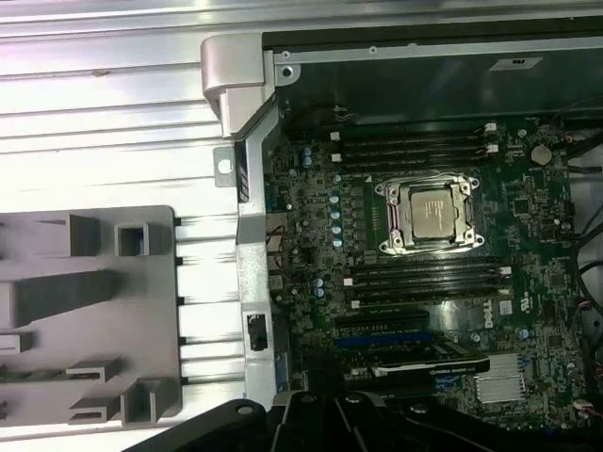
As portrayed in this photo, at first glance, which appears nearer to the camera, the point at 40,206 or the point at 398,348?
the point at 398,348

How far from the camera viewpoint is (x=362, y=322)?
0.35 metres

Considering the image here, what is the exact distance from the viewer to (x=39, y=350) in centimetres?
36.0

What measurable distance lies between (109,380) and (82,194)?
0.19 m

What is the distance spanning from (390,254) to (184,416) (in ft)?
0.84

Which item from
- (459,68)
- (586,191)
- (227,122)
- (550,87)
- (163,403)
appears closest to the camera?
(227,122)

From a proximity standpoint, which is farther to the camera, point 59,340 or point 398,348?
point 59,340

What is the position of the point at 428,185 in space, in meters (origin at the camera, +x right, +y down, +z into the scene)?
(0.123, -0.044, 0.357)

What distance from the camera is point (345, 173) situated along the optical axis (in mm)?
359

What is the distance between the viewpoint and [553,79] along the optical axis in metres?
0.28

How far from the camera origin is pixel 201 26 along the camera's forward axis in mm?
382

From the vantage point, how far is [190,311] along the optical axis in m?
0.37

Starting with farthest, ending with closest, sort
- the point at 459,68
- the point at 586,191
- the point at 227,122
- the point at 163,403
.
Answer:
the point at 586,191 → the point at 163,403 → the point at 459,68 → the point at 227,122

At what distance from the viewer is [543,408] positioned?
1.167 ft

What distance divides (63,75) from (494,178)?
0.45 meters

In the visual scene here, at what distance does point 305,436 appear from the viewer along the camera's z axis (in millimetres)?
89

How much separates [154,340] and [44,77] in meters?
0.29

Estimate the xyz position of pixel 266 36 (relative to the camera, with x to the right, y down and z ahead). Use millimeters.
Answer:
(-19, -111, 210)

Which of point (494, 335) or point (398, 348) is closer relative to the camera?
point (398, 348)

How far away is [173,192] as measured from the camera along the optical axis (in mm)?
376

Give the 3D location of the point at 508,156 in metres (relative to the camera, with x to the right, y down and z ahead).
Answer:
(0.204, -0.073, 0.363)

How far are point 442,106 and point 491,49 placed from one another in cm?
11.3

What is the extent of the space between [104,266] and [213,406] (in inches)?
6.88
